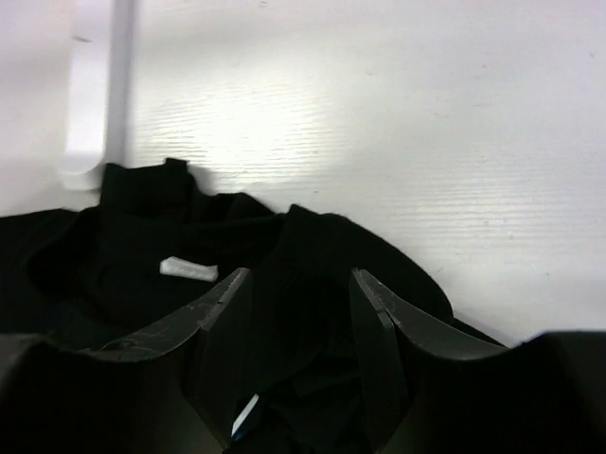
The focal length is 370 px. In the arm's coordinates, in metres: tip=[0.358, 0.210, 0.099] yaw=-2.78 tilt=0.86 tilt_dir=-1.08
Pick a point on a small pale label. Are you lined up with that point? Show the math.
Small pale label: pixel (177, 267)
Where the gripper would land, going straight down: (315, 264)
Gap right in the image ≈ -0.080 m
Gap up in the image ≈ -0.003 m
Image right, in the arm's axes = (cos(yaw), sin(yaw)) = (cos(-2.78), sin(-2.78)) = (-0.935, -0.354)
Image up, in the arm's axes = (-sin(yaw), cos(yaw)) = (0.354, -0.935)
Move = gap right * image right + gap up * image up = -0.080 * (-0.935, -0.354) + (-0.003) * (0.354, -0.935) = (0.074, 0.031) m
Target = tip + move = (0.358, 0.210) + (0.074, 0.031) = (0.432, 0.241) m
Length of the move = sqrt(0.074^2 + 0.031^2) = 0.080 m
Lined up (within 0.02 m)? 0.080 >= 0.02, so no
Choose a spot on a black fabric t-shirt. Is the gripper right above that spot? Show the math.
Black fabric t-shirt: pixel (82, 283)
Where the gripper would land, going straight down: (315, 264)
Gap right in the image ≈ -0.142 m
Gap up in the image ≈ -0.013 m
Image right, in the arm's axes = (cos(yaw), sin(yaw)) = (cos(-2.78), sin(-2.78)) = (-0.935, -0.354)
Image up, in the arm's axes = (-sin(yaw), cos(yaw)) = (0.354, -0.935)
Move = gap right * image right + gap up * image up = -0.142 * (-0.935, -0.354) + (-0.013) * (0.354, -0.935) = (0.128, 0.062) m
Target = tip + move = (0.358, 0.210) + (0.128, 0.062) = (0.486, 0.272) m
Length of the move = sqrt(0.128^2 + 0.062^2) = 0.142 m
Lined up (within 0.02 m)? 0.142 >= 0.02, so no
